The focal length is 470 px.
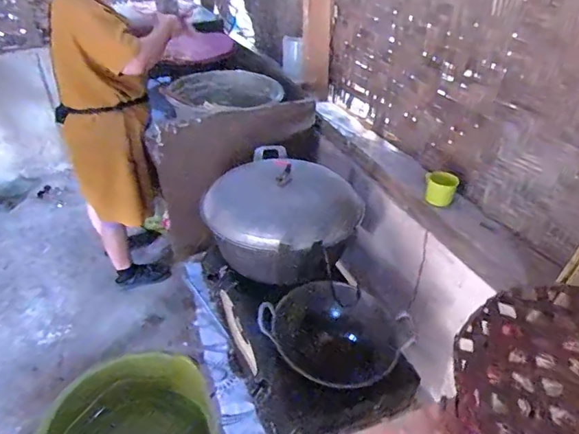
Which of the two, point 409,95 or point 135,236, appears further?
point 135,236

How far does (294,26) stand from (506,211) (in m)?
1.354

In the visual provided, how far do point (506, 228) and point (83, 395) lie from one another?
1354 millimetres

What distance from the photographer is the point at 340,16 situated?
1.679m

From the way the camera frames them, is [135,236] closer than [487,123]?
No

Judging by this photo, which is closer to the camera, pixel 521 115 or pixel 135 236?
pixel 521 115

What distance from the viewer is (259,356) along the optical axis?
1.267 metres

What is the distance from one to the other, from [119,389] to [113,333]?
0.797 metres

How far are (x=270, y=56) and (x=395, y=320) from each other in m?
1.476

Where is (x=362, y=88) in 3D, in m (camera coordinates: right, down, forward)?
(0.267, -0.473, 1.726)

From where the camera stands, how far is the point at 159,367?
156.3cm

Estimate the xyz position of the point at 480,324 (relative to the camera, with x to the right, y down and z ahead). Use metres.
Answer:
(0.271, 0.152, 0.669)

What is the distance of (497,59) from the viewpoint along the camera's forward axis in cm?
110.1

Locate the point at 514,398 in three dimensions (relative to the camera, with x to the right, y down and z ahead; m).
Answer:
(0.280, 0.227, 0.589)

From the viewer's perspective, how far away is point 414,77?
1.461 m

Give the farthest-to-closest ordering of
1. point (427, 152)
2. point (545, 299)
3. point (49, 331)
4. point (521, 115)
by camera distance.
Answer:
1. point (49, 331)
2. point (427, 152)
3. point (521, 115)
4. point (545, 299)

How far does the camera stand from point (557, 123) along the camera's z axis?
3.381 feet

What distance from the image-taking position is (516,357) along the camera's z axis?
0.632 meters

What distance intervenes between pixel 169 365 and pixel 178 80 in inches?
46.74

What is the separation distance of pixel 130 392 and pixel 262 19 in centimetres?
202.0

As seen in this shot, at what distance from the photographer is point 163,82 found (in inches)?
76.49

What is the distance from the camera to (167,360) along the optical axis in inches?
61.38

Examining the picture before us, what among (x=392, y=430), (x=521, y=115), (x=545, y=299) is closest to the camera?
(x=392, y=430)
